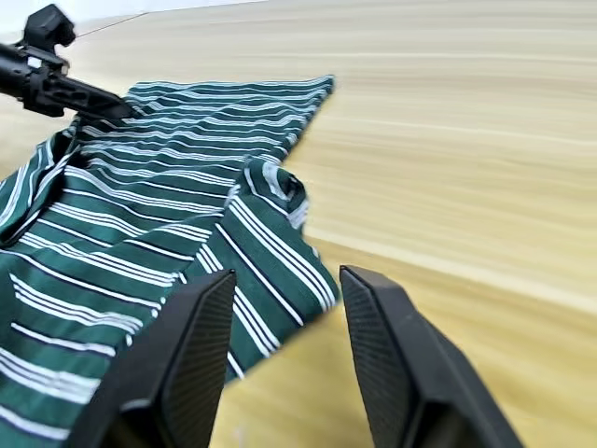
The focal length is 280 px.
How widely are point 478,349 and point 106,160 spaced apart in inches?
12.74

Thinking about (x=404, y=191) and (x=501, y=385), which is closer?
(x=501, y=385)

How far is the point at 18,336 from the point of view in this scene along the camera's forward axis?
16.0 cm

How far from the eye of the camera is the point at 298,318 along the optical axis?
0.463ft

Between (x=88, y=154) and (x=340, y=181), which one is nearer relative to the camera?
(x=340, y=181)

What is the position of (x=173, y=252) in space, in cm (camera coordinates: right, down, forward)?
(-8.0, 0.7, 18.1)

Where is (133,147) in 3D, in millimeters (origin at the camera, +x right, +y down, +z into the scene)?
(-161, -92, 279)

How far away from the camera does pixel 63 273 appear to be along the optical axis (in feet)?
0.59

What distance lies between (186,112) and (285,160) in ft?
0.52

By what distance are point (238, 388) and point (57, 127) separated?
42.1 centimetres

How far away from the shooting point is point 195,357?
66 mm

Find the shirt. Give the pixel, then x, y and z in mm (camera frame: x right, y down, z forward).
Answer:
(140, 214), at (-119, -20, 214)

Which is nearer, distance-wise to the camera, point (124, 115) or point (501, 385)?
point (501, 385)

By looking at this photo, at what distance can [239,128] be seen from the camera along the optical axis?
278 mm

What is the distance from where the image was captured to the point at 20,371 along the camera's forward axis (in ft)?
0.49

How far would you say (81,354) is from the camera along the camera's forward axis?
0.494 ft

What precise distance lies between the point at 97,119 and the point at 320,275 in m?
0.32

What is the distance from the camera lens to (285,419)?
11.9 centimetres
